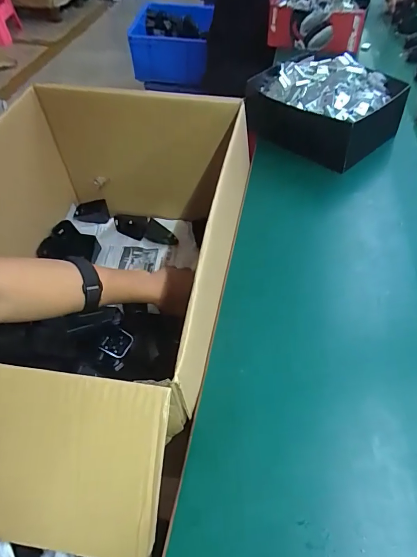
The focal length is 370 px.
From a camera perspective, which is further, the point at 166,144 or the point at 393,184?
the point at 166,144

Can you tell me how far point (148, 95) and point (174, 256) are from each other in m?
0.284

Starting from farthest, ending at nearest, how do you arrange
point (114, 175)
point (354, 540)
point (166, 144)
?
point (114, 175) > point (166, 144) > point (354, 540)

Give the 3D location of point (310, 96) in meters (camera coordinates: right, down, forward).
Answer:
(0.177, -0.306, 0.647)

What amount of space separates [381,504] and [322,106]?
605 millimetres

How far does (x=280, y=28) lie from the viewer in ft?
3.302

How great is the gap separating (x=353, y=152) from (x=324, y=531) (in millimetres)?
559

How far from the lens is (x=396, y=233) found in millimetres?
512

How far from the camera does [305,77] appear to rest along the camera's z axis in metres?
0.676

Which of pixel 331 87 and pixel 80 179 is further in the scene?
pixel 80 179

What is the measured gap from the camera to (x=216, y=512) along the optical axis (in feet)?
1.062

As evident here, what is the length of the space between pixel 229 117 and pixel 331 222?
0.800 feet

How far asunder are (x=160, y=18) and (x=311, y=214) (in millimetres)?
1805

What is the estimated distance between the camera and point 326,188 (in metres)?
0.611

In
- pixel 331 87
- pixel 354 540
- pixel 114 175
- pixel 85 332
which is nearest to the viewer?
pixel 354 540

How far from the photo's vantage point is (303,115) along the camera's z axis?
61.9cm

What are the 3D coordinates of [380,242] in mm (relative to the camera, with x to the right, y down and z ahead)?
(241, -48, 500)

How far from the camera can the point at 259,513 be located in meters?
0.308

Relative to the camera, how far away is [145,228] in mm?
783

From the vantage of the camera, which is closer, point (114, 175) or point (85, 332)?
point (85, 332)

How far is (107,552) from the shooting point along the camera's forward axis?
32.5cm

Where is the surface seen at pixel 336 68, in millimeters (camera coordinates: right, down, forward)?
(229, -366, 673)

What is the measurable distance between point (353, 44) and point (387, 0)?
1.406 ft
